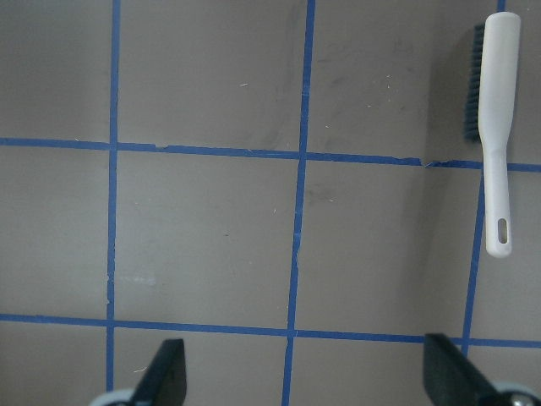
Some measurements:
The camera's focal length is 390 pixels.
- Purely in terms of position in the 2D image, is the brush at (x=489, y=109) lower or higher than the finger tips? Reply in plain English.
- The brush at (x=489, y=109) is higher in the 2D image.
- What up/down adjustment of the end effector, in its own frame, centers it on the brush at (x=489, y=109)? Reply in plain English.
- The TCP, moving up or down in the gripper frame to center on the brush at (x=489, y=109), needs to go 13.5 cm up.
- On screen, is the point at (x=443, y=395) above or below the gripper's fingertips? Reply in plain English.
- The point at (x=443, y=395) appears below the gripper's fingertips in the camera image.
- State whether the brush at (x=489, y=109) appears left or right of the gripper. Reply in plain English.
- To grasp the brush at (x=489, y=109), the jaws have to slide right.
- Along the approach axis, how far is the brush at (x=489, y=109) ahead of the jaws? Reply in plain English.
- Measured along the approach axis, the fingertips are short of the brush at (x=489, y=109) by 30.5 cm.
